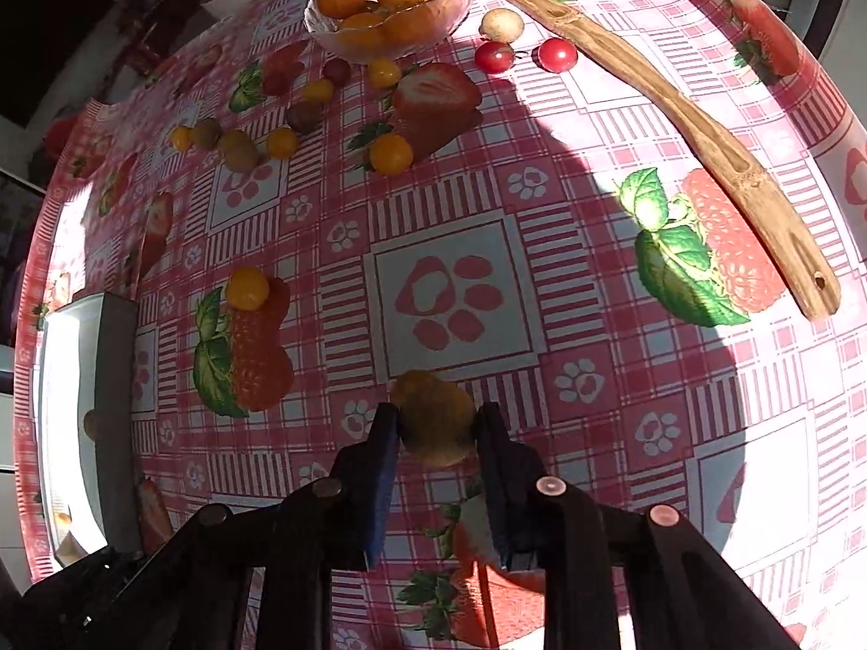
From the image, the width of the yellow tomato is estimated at 2 cm.
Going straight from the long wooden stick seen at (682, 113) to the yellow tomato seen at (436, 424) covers 19 cm.
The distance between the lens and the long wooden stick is 14 cm.
